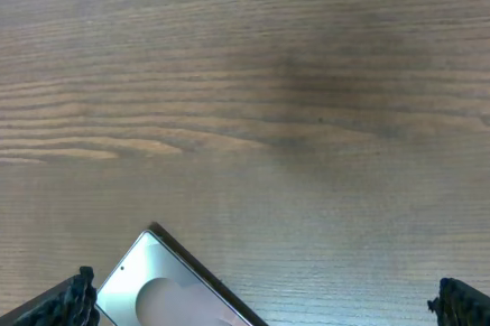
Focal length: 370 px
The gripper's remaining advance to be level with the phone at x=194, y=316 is 13.1 cm.
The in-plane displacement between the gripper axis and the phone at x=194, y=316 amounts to 6.2 cm left and 15.2 cm down.
